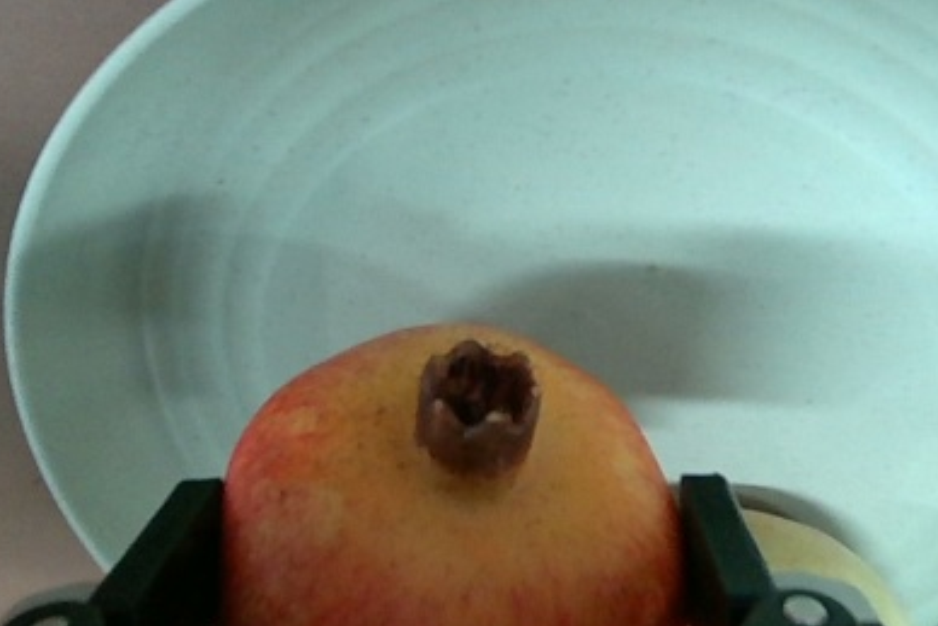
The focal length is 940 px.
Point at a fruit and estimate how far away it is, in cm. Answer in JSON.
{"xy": [455, 554], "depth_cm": 11.7}
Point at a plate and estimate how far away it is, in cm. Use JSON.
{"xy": [907, 252], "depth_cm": 16.2}
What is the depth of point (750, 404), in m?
0.18
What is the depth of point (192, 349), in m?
0.19
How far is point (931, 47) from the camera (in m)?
0.14
